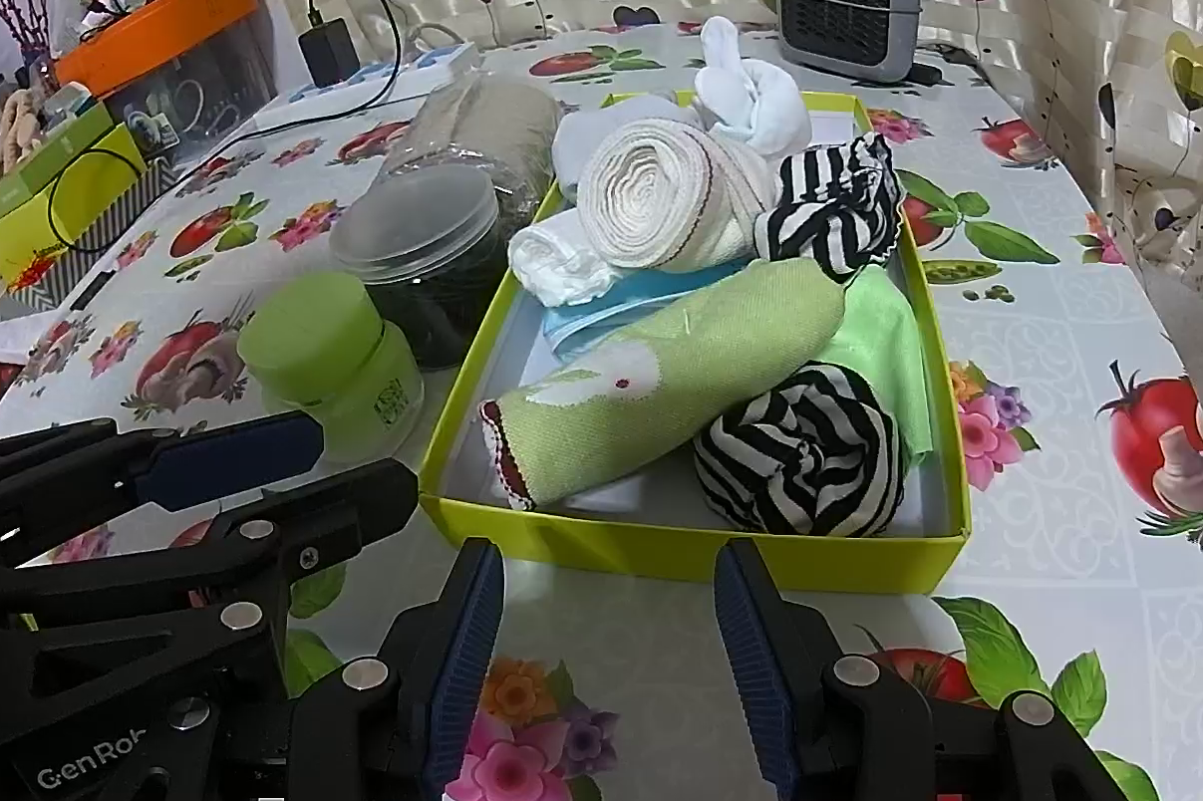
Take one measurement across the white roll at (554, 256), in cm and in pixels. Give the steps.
True size ≈ 3.3 cm
Opposite edges: (534, 223), (583, 303)
Size in pixels = √((583 − 534)² + (303 − 223)²) = 94 px
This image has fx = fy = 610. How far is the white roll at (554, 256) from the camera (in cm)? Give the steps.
Distance from the camera = focal length × true size / size in pixels = 610 × 3.3 / 94 = 21.4 cm
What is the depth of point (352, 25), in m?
0.574
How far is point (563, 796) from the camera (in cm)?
13.7
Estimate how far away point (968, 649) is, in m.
0.141
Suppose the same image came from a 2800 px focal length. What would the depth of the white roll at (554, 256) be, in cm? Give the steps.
Distance from the camera = focal length × true size / size in pixels = 2800 × 3.3 / 94 = 98.3 cm
